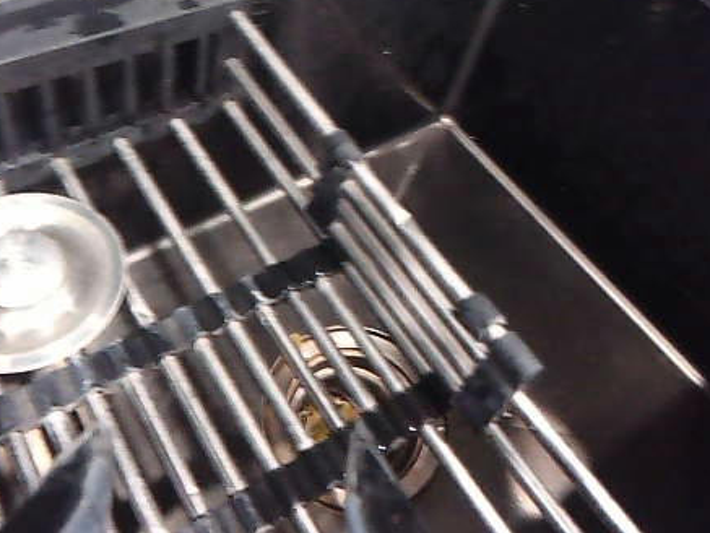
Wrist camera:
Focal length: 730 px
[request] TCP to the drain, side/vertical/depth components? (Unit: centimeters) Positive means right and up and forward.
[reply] [7.2, -28.9, 23.4]
